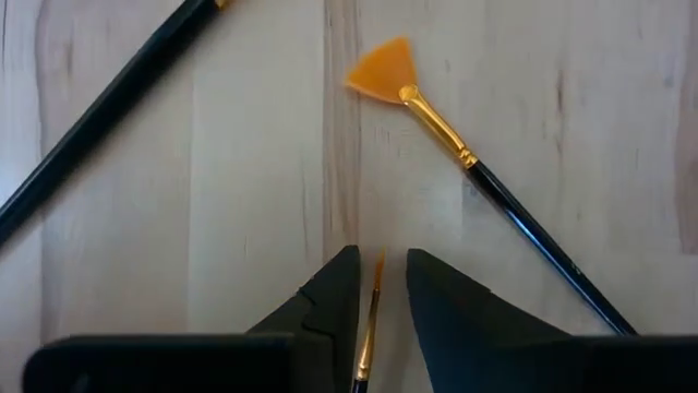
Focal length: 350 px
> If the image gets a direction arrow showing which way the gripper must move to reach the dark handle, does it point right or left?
Left.
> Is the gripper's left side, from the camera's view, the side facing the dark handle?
Yes.
